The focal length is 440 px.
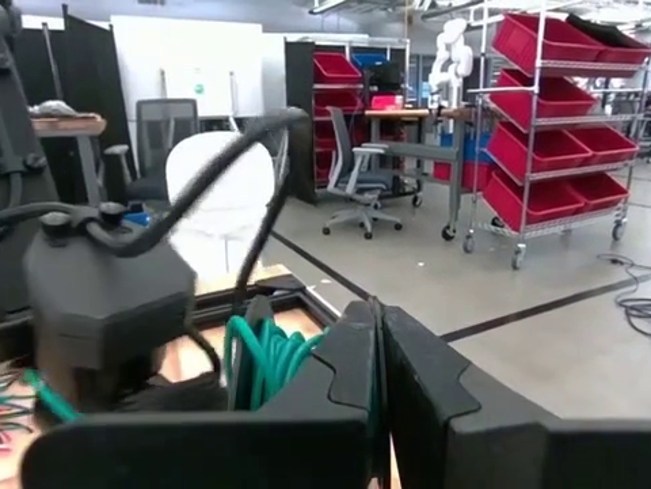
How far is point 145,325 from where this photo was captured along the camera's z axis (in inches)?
7.39

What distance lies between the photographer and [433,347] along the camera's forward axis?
7.9cm

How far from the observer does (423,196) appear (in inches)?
187.24

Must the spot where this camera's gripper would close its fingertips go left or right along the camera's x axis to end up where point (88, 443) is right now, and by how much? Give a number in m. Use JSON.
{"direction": "left", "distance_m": 0.032}

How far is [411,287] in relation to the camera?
2.578 metres

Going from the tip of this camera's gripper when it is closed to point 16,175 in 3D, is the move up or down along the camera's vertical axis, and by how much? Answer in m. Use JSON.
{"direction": "up", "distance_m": 0.060}

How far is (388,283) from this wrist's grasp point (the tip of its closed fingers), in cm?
255.9

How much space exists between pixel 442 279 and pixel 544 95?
1.329 metres

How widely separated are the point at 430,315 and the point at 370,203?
1.660 meters

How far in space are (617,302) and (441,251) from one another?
1141mm

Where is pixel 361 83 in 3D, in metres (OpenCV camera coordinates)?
(0.370, -1.641, 4.467)

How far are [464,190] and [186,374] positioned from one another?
3169 millimetres

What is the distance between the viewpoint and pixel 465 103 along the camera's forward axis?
10.275 ft

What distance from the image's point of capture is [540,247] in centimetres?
315.9

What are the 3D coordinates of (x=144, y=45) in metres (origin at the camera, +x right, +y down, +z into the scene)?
(-1.639, -1.802, 3.990)

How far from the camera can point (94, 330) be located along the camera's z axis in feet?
0.575

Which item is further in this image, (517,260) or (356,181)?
(356,181)

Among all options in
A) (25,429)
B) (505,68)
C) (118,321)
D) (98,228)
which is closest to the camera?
(118,321)

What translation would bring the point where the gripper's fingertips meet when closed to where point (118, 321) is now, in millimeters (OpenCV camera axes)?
(-97, 12, 69)

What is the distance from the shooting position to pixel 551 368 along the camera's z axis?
5.740 ft

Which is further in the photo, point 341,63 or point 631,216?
point 341,63

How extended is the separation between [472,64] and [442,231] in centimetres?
123.9

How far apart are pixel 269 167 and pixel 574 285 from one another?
1.904 meters

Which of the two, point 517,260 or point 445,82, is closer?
point 517,260

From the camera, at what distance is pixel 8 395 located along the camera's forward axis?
0.437 m

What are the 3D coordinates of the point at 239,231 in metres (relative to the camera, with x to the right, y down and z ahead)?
(-0.368, -0.055, 1.889)

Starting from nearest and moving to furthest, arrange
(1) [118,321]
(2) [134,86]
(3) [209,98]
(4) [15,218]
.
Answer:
(1) [118,321] → (4) [15,218] → (2) [134,86] → (3) [209,98]
